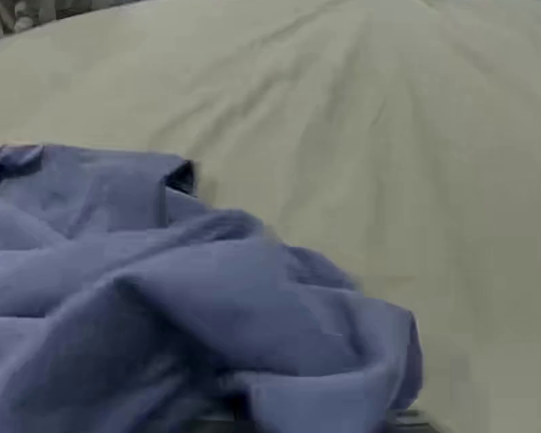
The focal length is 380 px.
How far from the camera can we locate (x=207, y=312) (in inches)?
3.89

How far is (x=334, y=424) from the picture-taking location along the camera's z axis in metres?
0.083

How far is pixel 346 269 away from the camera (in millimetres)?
158

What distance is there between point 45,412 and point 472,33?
0.541 meters

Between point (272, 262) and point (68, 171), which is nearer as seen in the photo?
point (272, 262)

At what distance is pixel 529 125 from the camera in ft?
0.766

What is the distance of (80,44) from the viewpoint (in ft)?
1.781

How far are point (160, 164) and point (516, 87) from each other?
30.1 centimetres

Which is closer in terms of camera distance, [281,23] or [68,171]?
[68,171]

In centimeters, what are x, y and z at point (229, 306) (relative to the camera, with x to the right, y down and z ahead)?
(-1.1, 2.4, 10.0)

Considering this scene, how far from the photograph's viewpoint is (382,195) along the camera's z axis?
0.625 ft

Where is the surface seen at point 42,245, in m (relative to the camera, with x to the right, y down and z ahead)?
(-0.103, 0.012, 0.156)

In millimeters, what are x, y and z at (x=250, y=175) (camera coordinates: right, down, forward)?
(-11, -23, 215)

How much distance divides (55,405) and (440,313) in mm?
135

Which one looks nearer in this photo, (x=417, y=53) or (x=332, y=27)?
(x=417, y=53)

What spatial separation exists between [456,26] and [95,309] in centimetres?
53.0

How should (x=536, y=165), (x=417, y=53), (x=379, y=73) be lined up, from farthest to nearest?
(x=417, y=53) > (x=379, y=73) > (x=536, y=165)

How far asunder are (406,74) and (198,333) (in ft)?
0.960

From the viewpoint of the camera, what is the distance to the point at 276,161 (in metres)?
0.222

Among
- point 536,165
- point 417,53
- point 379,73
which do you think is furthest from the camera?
point 417,53

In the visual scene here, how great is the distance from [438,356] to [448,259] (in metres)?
0.049

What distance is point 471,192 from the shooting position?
0.186 m

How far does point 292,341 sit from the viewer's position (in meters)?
0.097
